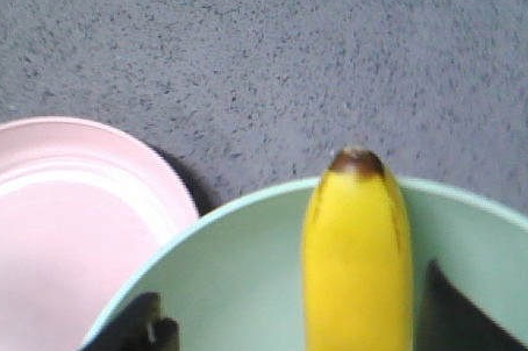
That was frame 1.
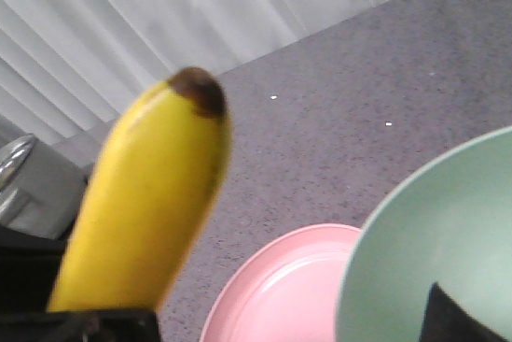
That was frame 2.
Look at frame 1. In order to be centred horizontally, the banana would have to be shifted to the left.
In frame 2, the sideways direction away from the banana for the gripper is right.
